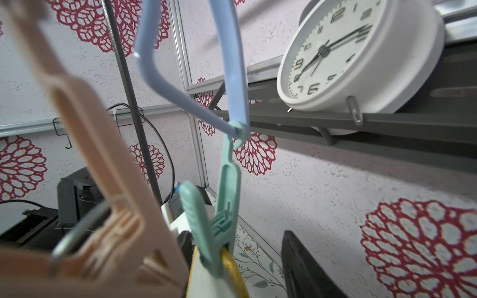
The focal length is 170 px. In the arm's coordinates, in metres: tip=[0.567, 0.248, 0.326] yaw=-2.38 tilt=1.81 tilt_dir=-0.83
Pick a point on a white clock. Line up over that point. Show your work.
White clock: at (355, 56)
Where the gripper would land: (237, 240)
Error right in the image ≈ 0.083 m
Error up in the image ≈ 0.032 m
Image right, in the arm's axes = (cos(yaw), sin(yaw)) = (cos(-2.38), sin(-2.38)) = (-0.724, -0.690)
Image up, in the arm's axes = (-sin(yaw), cos(yaw)) = (0.690, -0.724)
Move = error right · image right + error up · image up = 0.083 · (-0.724, -0.690) + 0.032 · (0.690, -0.724) = (-0.038, -0.080) m
Goal = tip + move = (0.567, 0.248) + (-0.038, -0.080) = (0.529, 0.168) m
Length of the move = √((-0.038)² + (-0.080)²) = 0.089 m
Already lined up (within 0.02 m)? 0.089 ≥ 0.02, so no
